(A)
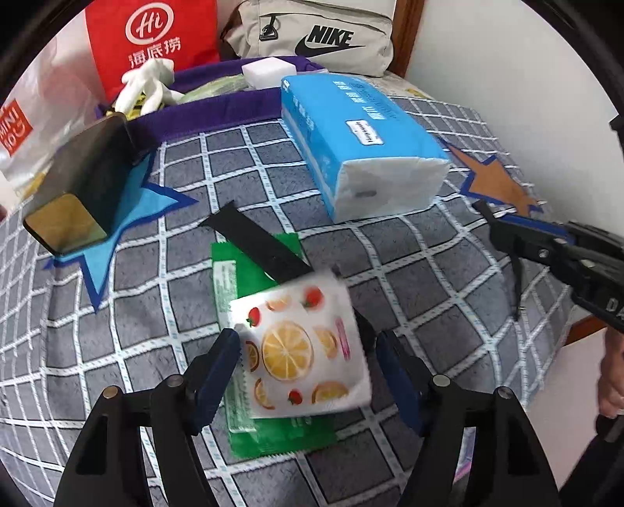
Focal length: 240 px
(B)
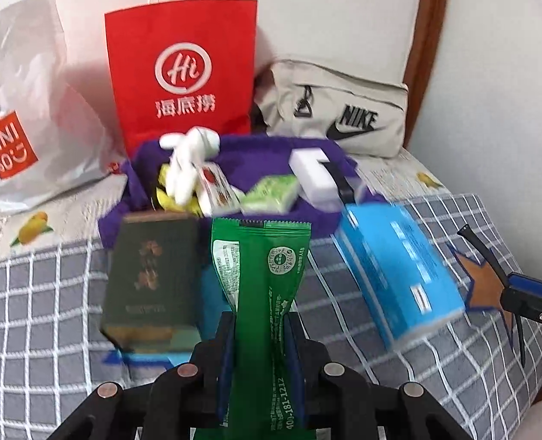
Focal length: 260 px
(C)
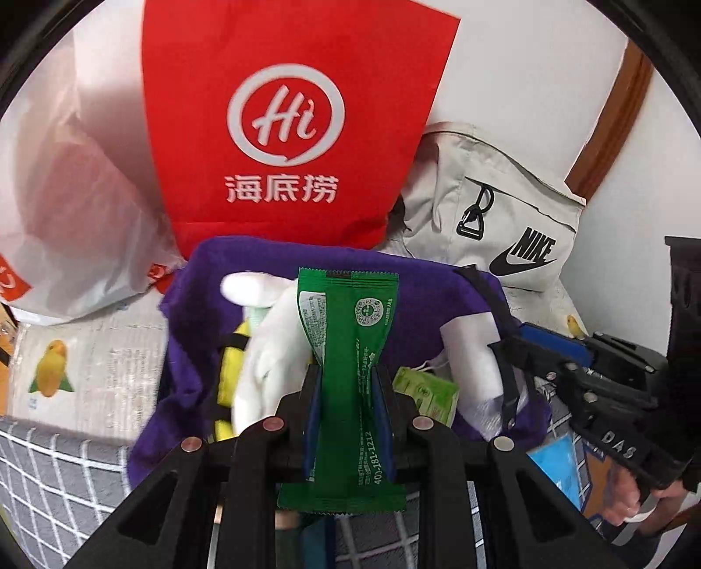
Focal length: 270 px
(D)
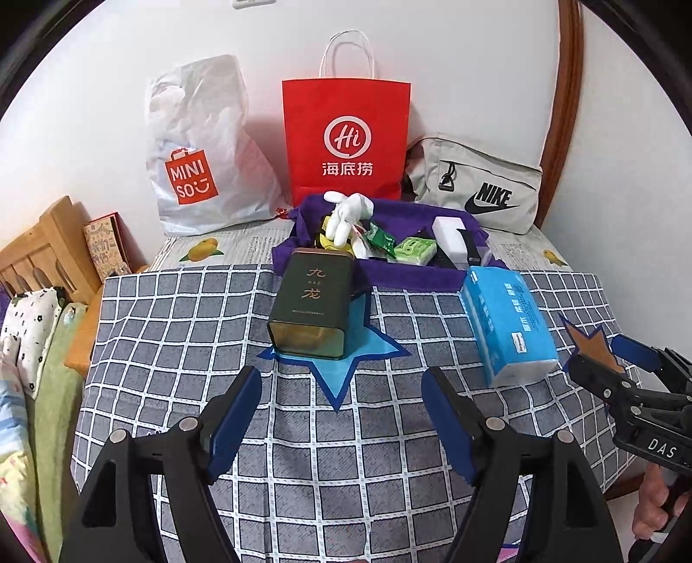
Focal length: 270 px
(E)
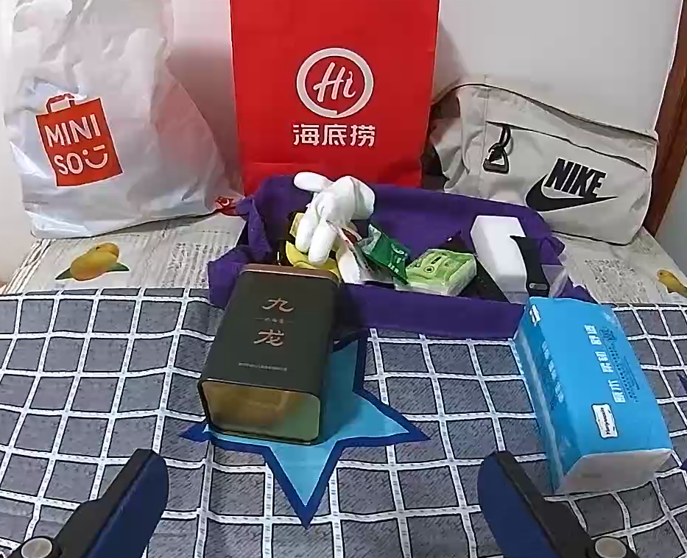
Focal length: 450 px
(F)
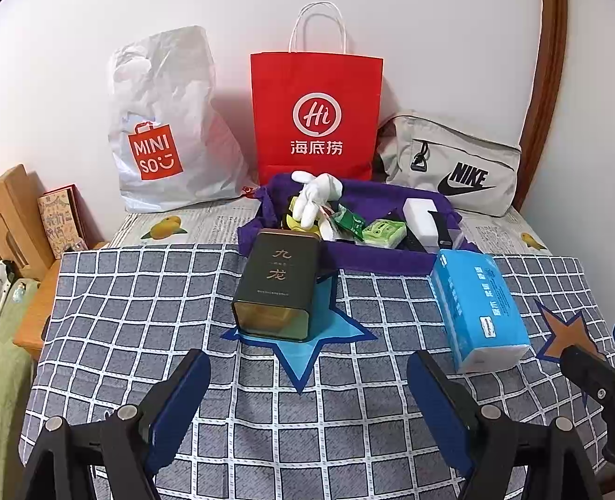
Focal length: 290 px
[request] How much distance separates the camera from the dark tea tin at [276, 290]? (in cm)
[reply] 28.4 centimeters.
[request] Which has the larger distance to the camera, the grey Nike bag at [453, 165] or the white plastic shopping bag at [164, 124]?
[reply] The grey Nike bag.
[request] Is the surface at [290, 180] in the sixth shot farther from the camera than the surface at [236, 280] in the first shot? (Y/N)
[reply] Y.
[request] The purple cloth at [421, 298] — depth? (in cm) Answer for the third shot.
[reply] 28.4 centimeters.
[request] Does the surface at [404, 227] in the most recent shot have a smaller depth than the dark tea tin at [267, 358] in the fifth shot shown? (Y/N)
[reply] N.
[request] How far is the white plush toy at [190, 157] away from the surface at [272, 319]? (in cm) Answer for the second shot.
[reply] 22.8 centimeters.
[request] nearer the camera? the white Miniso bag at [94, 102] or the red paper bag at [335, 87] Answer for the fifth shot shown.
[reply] The white Miniso bag.
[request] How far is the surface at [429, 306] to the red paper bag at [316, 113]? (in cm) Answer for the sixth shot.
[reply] 37.2 centimeters.
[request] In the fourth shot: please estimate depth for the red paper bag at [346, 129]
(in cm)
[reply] 40.9 centimeters.
